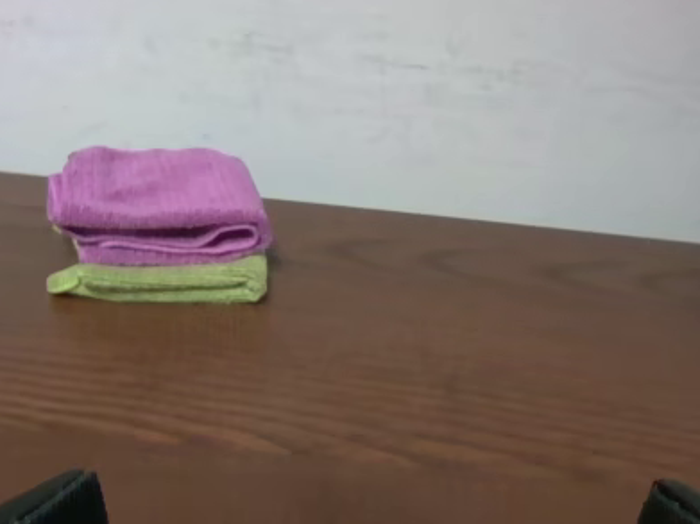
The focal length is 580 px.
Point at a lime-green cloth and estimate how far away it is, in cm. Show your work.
Location: (226, 281)
Edge pixels: (47, 289), (265, 277)
Size in pixels = sqrt((265 - 47)^2 + (289 - 277)^2) = 218 px
Physical size ≈ 15.8 cm
Distance from the camera = focal length * physical size / size in pixels = 580 * 15.8 / 218 = 42.0 cm
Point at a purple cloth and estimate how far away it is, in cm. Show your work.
Location: (158, 206)
Edge pixels: (47, 205), (262, 209)
Size in pixels = sqrt((262 - 47)^2 + (209 - 205)^2) = 215 px
Physical size ≈ 15.3 cm
Distance from the camera = focal length * physical size / size in pixels = 580 * 15.3 / 215 = 41.3 cm
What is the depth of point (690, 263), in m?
0.59
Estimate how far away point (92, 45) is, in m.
0.56
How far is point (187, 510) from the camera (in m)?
0.29
